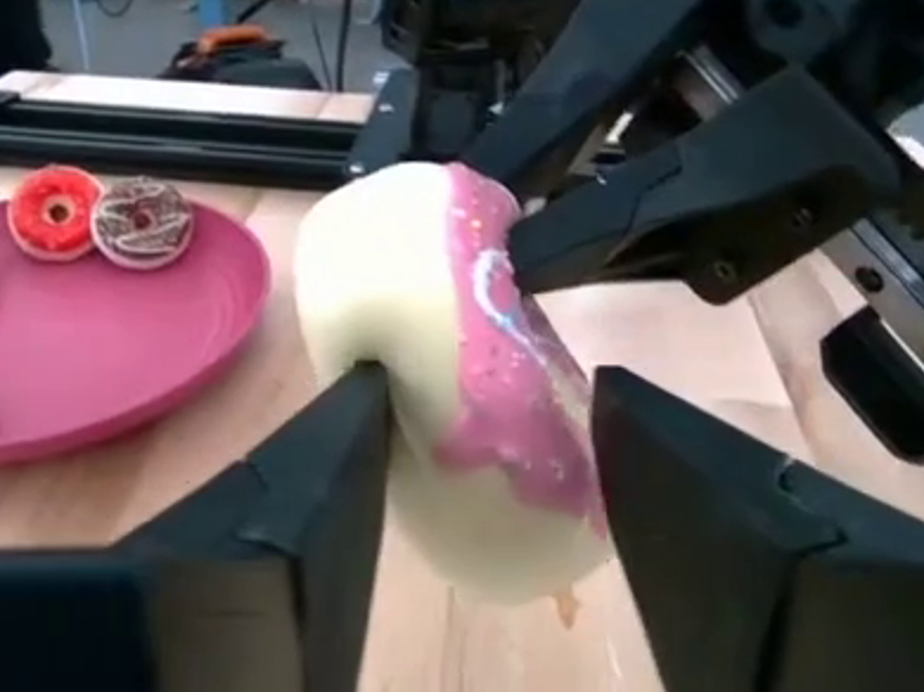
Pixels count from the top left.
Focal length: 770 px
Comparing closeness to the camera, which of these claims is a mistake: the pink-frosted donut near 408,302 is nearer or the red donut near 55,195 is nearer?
The red donut is nearer.
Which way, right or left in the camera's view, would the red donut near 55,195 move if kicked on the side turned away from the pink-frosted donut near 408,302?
Right.
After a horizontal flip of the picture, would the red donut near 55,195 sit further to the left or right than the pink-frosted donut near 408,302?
Right.
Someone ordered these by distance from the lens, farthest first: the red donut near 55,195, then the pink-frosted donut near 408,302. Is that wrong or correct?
Correct.
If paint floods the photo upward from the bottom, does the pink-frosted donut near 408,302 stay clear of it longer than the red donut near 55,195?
No.
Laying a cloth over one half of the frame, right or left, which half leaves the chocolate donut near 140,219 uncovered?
Right.
